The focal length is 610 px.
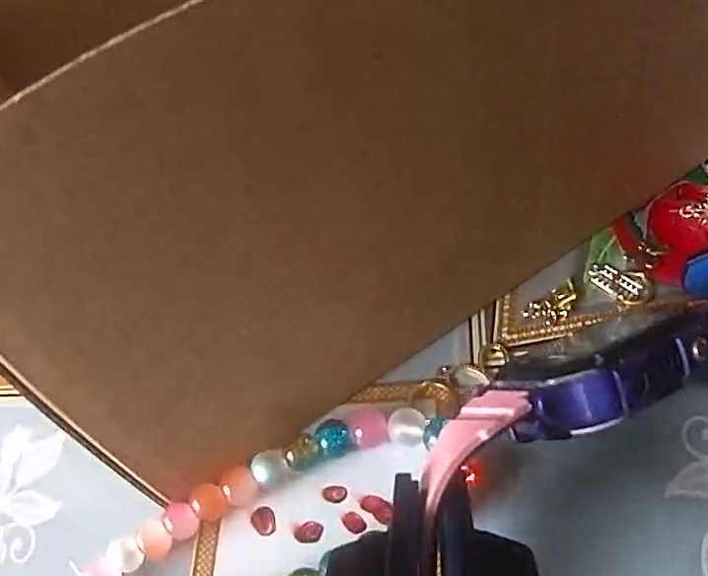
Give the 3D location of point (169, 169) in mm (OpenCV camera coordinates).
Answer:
(-29, -19, 89)

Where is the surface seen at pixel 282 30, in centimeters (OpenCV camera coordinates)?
(-1.1, -3.8, 8.3)

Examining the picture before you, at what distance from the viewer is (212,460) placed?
140 millimetres

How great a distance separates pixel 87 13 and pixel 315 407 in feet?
0.726

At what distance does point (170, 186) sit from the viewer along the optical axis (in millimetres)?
92

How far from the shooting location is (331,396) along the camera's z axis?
5.99 inches

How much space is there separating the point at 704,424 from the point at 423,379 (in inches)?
2.96

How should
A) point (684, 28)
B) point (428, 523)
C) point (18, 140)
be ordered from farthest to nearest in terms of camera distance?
point (684, 28), point (428, 523), point (18, 140)

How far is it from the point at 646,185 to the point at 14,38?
27.0 centimetres

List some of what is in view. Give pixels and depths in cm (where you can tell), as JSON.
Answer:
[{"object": "cardboard box", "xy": [340, 80], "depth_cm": 9.5}, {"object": "watch", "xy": [601, 376]}]

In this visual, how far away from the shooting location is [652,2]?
0.119m

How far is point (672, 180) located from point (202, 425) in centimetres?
16.7

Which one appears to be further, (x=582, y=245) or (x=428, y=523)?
(x=582, y=245)

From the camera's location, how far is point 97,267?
9.3cm

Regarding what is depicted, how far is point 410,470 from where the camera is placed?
0.142m

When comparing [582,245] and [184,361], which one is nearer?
[184,361]

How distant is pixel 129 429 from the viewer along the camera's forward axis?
120 mm

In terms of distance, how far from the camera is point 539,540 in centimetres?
12.4
